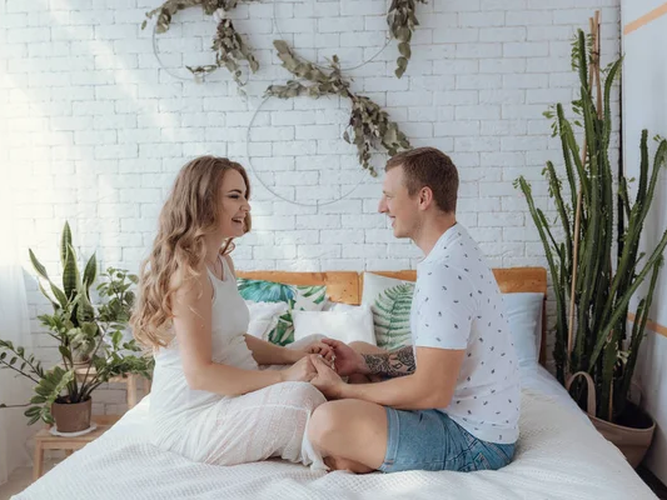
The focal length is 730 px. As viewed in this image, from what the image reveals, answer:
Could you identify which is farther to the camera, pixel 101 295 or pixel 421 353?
pixel 101 295

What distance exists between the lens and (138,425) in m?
2.61

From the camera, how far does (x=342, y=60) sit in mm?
3847

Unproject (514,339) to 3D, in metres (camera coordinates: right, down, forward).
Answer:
(0.87, 0.43, 3.52)

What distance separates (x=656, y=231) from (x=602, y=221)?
266 mm

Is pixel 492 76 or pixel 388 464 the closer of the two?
pixel 388 464

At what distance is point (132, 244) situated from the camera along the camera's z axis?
400 centimetres

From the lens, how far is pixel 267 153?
3.92 metres

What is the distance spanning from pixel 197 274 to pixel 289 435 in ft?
1.83

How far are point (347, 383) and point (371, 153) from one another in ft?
5.64

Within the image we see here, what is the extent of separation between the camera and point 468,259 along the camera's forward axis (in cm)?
211

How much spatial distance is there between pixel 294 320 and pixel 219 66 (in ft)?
4.67

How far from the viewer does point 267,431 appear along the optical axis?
2.15m

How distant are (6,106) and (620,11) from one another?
3281 millimetres

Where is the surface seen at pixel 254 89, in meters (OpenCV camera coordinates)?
(-0.42, -0.86, 3.90)

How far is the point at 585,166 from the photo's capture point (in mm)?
3530

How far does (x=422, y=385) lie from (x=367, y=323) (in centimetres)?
141

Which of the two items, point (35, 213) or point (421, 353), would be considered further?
point (35, 213)

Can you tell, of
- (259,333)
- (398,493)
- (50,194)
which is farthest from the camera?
(50,194)

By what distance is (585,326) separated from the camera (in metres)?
3.43

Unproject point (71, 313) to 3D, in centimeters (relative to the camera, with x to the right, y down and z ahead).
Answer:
(-133, 32, 370)

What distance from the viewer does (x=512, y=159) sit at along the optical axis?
384 centimetres

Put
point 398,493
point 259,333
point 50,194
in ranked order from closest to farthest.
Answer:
point 398,493
point 259,333
point 50,194
